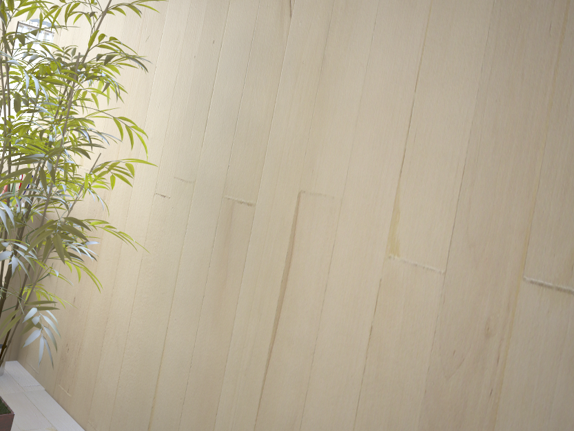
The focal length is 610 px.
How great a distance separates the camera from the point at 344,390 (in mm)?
1665

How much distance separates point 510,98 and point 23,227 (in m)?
1.60

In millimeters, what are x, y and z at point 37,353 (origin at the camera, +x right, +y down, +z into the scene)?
(-1221, 670, 3094)

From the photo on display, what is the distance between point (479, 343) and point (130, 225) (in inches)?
63.6

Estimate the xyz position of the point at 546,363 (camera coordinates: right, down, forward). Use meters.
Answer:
(0.54, 0.30, 1.28)

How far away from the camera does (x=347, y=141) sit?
1.73 m

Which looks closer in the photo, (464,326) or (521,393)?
(521,393)

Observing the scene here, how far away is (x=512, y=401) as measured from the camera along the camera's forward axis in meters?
1.33

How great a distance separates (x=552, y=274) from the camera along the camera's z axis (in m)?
1.28

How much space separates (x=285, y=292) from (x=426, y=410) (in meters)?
0.56

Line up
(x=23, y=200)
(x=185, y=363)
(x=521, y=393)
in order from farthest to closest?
(x=23, y=200) → (x=185, y=363) → (x=521, y=393)

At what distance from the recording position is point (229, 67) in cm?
217

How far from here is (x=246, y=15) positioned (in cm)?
213

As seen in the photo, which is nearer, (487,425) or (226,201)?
(487,425)

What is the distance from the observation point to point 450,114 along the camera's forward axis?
58.6 inches

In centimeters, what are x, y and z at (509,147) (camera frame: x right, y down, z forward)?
(51, -15, 137)

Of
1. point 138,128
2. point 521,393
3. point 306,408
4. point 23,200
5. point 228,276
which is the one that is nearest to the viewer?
point 521,393

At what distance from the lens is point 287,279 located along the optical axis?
1860 mm

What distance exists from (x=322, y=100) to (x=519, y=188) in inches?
27.1

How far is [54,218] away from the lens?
3130mm

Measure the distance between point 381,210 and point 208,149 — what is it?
835 mm

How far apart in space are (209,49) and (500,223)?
1.35 m

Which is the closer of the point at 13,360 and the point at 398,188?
the point at 398,188
